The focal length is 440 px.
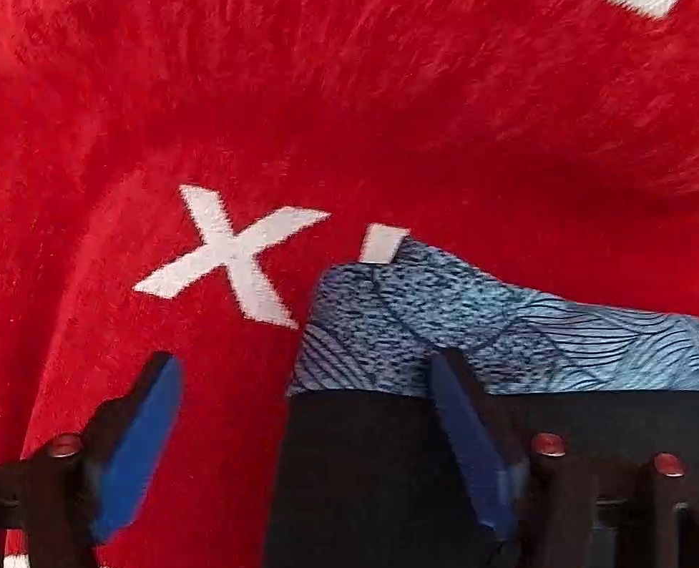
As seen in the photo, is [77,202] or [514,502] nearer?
[514,502]

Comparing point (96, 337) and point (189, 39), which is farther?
point (96, 337)

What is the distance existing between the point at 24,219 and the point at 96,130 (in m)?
0.06

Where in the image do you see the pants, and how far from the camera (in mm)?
(445, 468), 106 mm

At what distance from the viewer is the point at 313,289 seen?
0.17 meters

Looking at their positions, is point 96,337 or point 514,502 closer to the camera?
point 514,502

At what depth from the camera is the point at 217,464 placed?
14.7 centimetres

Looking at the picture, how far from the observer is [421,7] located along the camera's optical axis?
10.0cm

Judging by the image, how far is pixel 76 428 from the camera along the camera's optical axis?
0.485 feet

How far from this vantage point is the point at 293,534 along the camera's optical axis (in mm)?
100

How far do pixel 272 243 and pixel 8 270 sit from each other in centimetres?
12.5

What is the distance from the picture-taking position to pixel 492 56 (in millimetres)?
111

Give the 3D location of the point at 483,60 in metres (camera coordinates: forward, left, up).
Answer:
(0.114, -0.041, 0.064)

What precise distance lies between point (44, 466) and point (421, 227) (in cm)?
16.1

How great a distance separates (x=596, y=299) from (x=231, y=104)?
188 millimetres

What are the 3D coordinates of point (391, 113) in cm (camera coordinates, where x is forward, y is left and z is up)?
(14.8, -1.6, 6.0)

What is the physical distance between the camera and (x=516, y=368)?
12.3cm

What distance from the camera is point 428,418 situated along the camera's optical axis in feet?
0.37
